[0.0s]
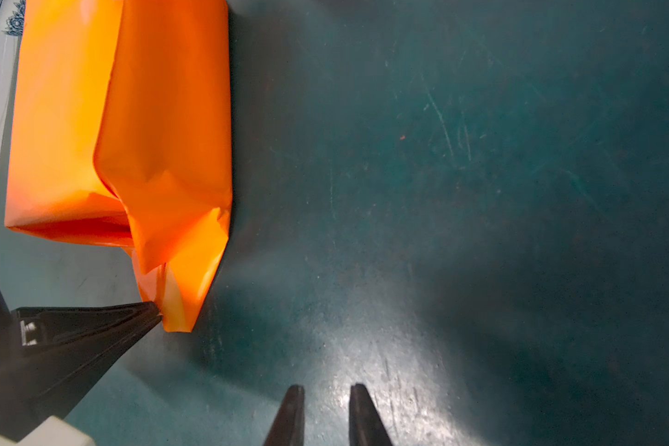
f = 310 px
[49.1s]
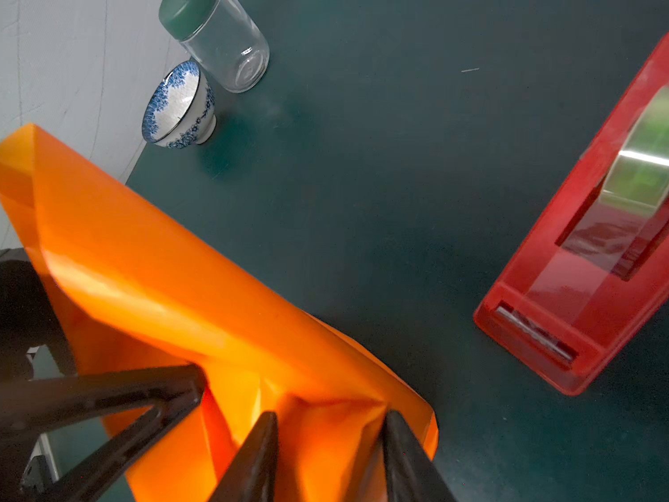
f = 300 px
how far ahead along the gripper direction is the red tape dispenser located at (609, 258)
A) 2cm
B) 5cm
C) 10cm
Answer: B) 5cm
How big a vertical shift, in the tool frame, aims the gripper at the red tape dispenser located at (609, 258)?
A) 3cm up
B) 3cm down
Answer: A) 3cm up
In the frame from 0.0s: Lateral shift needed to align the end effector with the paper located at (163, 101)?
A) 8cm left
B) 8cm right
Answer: A) 8cm left
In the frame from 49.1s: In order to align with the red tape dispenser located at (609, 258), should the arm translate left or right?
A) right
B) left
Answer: A) right
